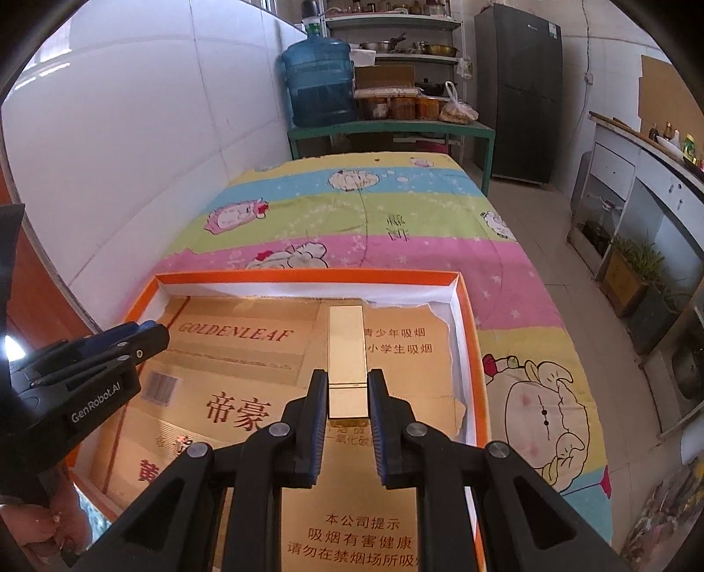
How much distance separates the camera from the striped quilt seen at (396, 216)?
12.8 in
Depth of the slim gold box seen at (347, 352) from the viewer?
4.9 in
Work out how far the tiled floor seen at (549, 263) is from the camera's viewpoint.
39.8 in
please estimate depth for pixel (313, 100)
32.5 in
What depth does the camera see the green table seen at (392, 126) at?
33.2 in
Depth to the shallow orange-rimmed tray seen at (307, 276), please.
8.5 in
Which is farther from the spot the photo was taken from, pixel (270, 236) or pixel (254, 520)?
Pixel (270, 236)
